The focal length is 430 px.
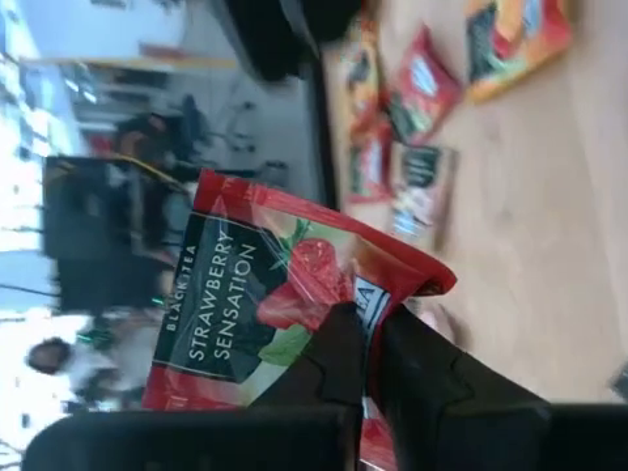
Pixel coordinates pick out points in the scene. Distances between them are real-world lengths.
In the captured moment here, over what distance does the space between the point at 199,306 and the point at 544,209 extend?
0.606 feet

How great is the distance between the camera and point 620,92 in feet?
0.588

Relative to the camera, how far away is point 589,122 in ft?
0.631

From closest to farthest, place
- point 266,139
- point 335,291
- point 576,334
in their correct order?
point 335,291
point 576,334
point 266,139

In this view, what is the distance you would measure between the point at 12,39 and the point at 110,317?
2.023 meters

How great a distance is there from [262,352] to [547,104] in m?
0.193

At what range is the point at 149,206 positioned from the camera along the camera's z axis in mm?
2923

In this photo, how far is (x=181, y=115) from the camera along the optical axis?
3.513 metres

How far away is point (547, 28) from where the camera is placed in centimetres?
19.9

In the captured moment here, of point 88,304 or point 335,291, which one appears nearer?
point 335,291

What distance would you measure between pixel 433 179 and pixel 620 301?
139 millimetres

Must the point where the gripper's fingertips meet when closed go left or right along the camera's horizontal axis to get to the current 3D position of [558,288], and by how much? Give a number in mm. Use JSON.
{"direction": "right", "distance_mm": 111}

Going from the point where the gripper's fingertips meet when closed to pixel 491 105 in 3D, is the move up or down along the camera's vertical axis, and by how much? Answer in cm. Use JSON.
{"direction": "up", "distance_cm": 9.6}

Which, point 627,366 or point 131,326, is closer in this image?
point 627,366

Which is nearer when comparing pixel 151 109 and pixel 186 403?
pixel 186 403

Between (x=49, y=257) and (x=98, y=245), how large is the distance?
1.116 ft

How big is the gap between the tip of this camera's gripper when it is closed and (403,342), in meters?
0.030

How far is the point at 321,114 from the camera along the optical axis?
1.455 ft

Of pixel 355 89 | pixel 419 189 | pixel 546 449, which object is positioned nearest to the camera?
pixel 546 449

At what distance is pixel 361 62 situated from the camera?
0.377m

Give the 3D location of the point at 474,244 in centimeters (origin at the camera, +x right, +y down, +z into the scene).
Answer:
(10.0, 0.5, 26.3)

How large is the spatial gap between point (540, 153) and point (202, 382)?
0.198 meters

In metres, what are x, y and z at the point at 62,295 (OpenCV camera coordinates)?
(-1.651, 0.391, 2.787)

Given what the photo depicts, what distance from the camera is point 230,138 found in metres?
3.751

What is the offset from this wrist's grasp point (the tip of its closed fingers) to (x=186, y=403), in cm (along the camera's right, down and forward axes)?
(-4.6, 2.4, 0.3)

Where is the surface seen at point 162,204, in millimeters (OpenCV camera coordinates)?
(-1049, -213, 2963)

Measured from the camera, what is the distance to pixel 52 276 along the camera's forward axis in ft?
9.142
